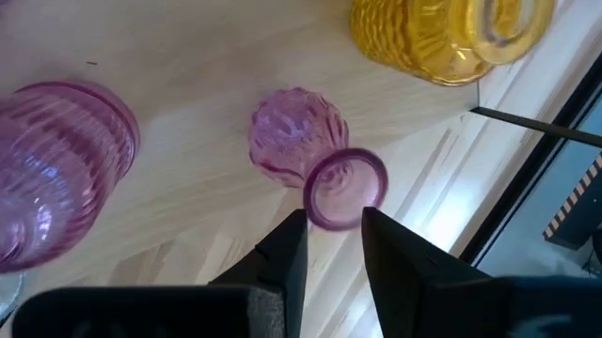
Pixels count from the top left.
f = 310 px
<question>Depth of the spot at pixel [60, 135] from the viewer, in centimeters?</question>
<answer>11.9 centimeters</answer>
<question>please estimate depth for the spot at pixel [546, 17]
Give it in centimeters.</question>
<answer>13.5 centimeters</answer>
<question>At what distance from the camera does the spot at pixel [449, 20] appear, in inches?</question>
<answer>5.2 inches</answer>
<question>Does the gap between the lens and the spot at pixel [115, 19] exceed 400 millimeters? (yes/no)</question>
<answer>No</answer>
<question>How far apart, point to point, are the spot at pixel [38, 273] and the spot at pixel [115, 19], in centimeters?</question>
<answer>17.9 centimeters</answer>
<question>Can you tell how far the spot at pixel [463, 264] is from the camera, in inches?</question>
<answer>2.6 inches</answer>
